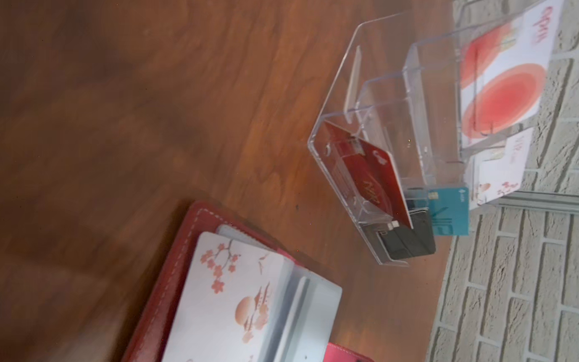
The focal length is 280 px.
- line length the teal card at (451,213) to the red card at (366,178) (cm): 12
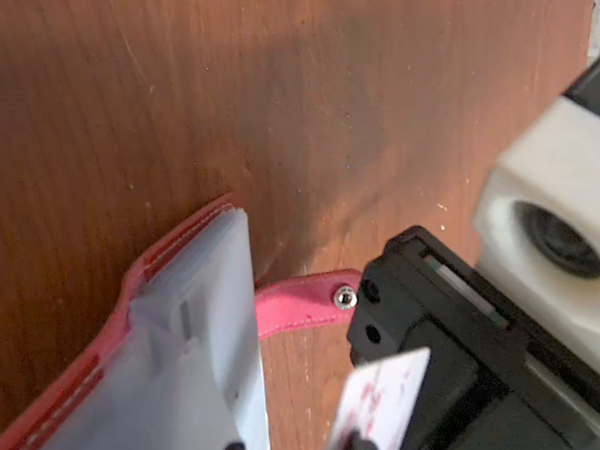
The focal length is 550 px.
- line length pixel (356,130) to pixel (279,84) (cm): 6
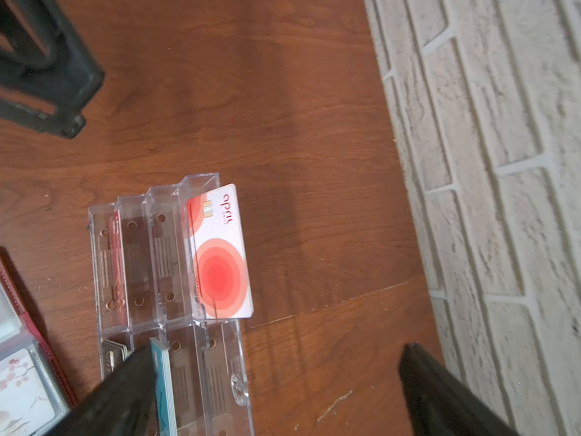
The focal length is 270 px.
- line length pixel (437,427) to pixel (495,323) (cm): 34
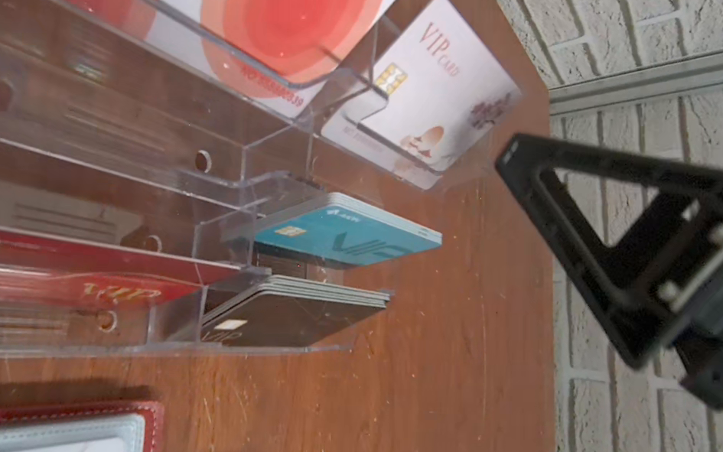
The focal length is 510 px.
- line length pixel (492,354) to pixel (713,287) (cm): 36
